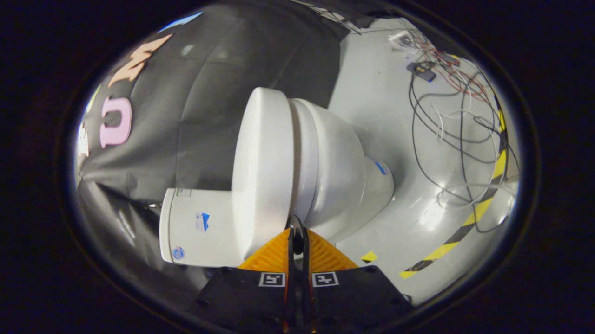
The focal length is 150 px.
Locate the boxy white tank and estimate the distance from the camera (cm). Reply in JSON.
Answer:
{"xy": [197, 227], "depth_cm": 34.8}

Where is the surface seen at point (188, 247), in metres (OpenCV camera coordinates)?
(-0.315, 0.237, 0.286)

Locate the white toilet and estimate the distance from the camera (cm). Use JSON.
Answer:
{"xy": [325, 171], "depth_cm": 15.5}

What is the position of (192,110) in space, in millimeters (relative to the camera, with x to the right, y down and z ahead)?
(-442, -293, 447)

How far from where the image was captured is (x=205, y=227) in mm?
361

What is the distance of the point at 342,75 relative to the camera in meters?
0.625

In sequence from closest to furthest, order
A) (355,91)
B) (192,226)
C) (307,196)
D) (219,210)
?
(307,196) → (192,226) → (219,210) → (355,91)

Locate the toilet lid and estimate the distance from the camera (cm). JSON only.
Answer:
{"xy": [262, 167], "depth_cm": 13.0}

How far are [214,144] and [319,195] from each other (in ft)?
1.995

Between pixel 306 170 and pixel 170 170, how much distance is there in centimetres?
74.2

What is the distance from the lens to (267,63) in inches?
18.28

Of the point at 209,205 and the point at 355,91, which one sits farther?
the point at 355,91

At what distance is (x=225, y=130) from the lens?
56.8 cm

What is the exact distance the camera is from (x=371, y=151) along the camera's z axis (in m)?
0.499

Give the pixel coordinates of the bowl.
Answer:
(341, 162)

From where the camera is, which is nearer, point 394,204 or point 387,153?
point 394,204

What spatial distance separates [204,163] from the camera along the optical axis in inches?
23.82

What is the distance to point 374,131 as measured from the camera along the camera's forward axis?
0.489 m

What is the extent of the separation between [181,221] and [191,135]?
0.410m

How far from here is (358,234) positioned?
1.587 feet

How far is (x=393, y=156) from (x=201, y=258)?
0.666m
